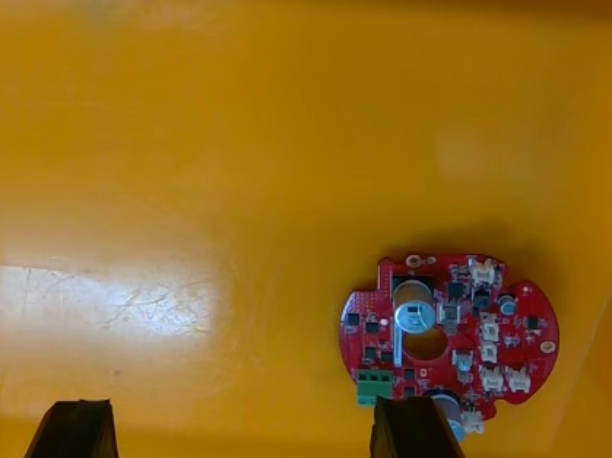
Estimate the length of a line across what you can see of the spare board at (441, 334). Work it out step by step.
Actual size ≈ 9.5 cm
Edge pixels: (344, 310), (553, 362)
Apparent size = √((553 - 344)² + (362 - 310)²) = 215 px
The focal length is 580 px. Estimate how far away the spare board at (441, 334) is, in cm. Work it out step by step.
Depth = focal length × actual size / apparent size = 580 × 9.5 / 215 = 25.6 cm
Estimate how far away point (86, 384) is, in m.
0.271
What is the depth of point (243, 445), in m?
0.283
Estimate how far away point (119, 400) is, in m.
0.275
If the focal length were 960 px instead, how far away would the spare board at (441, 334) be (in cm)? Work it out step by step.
Depth = focal length × actual size / apparent size = 960 × 9.5 / 215 = 42.4 cm
